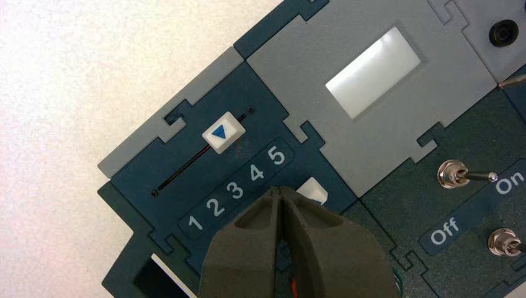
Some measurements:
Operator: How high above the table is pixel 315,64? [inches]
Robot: 3
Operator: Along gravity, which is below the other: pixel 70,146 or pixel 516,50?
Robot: pixel 70,146
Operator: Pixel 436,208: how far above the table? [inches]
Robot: 3
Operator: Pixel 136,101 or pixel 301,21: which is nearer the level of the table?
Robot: pixel 136,101
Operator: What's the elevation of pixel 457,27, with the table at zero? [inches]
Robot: 3
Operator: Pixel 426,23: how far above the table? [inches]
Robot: 3
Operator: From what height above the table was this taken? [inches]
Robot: 9
